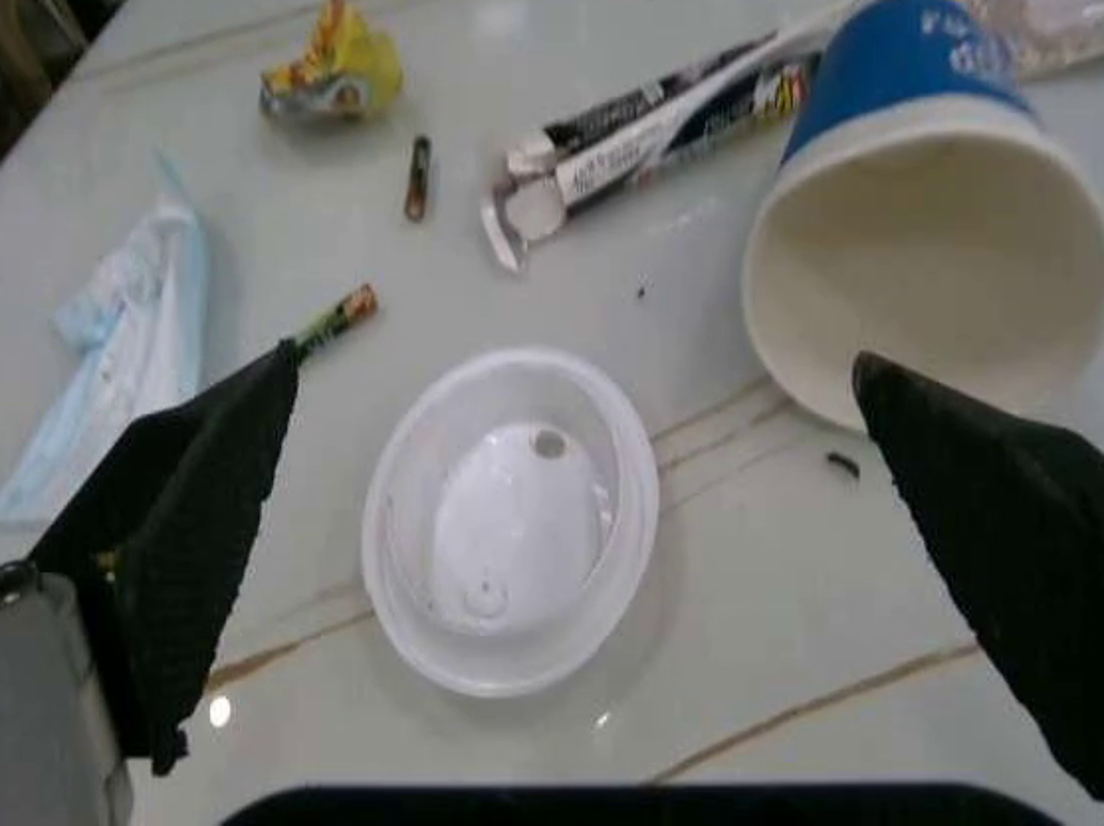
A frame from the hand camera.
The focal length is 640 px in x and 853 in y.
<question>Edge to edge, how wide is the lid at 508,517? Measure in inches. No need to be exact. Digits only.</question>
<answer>4</answer>
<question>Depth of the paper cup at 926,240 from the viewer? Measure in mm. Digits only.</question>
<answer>187</answer>
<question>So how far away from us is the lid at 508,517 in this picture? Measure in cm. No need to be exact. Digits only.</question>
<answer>21</answer>
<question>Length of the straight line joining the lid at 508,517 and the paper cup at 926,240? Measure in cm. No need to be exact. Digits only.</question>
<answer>14</answer>
